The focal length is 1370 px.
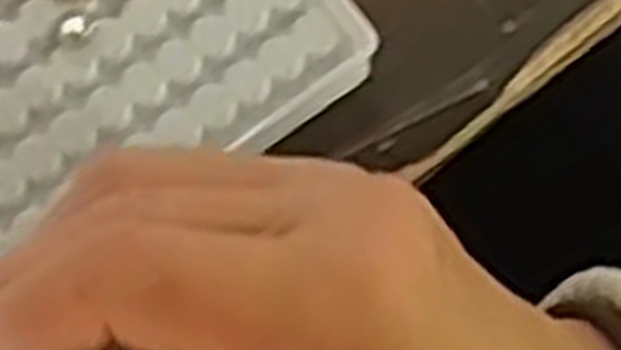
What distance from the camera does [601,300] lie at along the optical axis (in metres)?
0.31

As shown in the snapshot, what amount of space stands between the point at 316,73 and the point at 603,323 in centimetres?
11.3

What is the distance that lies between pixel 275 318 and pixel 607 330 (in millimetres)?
96

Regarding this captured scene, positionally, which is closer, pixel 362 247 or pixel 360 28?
pixel 362 247

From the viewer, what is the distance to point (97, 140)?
365 millimetres

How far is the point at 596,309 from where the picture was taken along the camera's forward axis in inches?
11.99

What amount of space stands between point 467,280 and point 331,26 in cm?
13.6

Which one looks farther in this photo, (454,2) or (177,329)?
(454,2)

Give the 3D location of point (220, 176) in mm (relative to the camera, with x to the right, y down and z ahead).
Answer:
(-17, 0, 261)

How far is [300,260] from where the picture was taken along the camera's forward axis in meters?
0.24

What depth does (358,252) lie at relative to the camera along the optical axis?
24.3 cm

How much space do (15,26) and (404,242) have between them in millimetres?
164

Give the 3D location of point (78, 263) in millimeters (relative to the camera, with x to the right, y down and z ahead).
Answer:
(-39, 15, 233)

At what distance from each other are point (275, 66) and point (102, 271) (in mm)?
151

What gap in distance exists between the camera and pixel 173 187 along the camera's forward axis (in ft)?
0.84

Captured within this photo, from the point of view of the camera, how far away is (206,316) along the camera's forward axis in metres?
0.23

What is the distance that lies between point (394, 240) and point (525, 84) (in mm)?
168

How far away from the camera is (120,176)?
26.5 cm

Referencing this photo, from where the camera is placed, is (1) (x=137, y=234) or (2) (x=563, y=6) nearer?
(1) (x=137, y=234)

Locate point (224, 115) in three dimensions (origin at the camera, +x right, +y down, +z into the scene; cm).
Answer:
(-2.3, -1.6, 37.0)

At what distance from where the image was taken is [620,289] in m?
0.31
